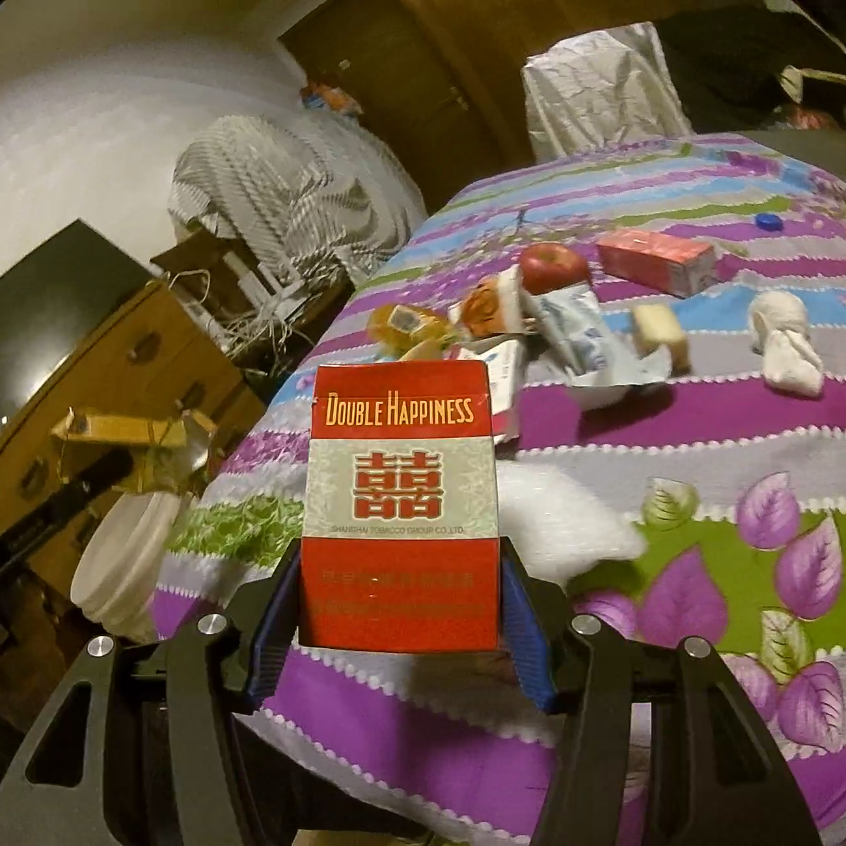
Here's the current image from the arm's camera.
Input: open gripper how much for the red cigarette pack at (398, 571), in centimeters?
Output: around 5.3 cm
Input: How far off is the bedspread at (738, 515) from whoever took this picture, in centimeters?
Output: around 13.0 cm
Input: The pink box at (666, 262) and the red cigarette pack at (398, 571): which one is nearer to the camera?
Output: the red cigarette pack
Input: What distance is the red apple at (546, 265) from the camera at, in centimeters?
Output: around 31.5 cm
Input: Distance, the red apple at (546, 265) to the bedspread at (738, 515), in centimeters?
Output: around 26.7 cm
